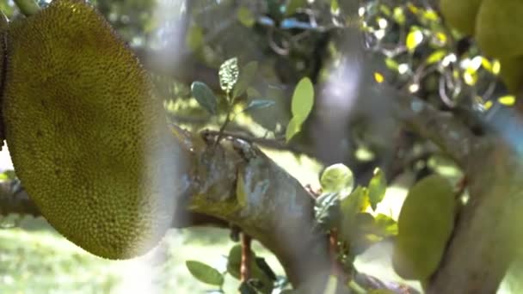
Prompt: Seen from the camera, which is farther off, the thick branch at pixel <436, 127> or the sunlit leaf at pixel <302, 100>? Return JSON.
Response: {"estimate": "thick branch"}

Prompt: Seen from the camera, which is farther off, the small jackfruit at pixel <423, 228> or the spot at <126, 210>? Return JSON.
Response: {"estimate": "small jackfruit at pixel <423, 228>"}

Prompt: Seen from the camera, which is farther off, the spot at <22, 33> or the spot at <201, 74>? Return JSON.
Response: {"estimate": "spot at <201, 74>"}

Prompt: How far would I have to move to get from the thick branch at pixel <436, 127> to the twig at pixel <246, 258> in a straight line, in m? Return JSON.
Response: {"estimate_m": 0.87}

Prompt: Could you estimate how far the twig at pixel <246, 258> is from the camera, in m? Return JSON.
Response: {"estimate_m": 2.52}

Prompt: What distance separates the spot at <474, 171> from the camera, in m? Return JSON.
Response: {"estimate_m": 2.74}

